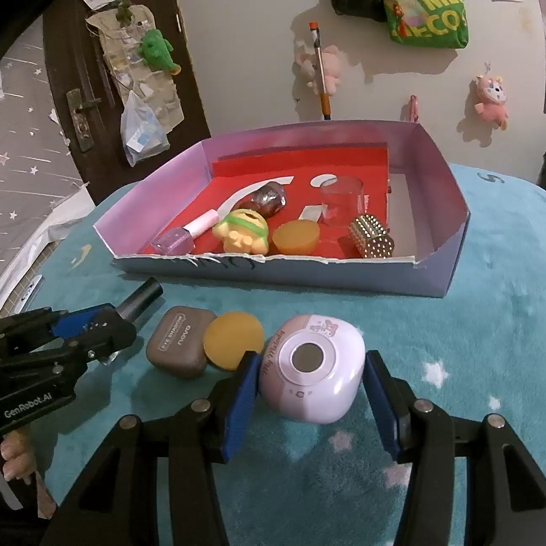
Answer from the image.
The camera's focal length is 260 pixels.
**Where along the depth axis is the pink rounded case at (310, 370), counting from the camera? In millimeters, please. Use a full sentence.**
The camera is separated from the pink rounded case at (310, 370) by 104 millimeters.

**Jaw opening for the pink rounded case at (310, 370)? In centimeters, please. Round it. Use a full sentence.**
The true width of the pink rounded case at (310, 370) is 4 centimeters.

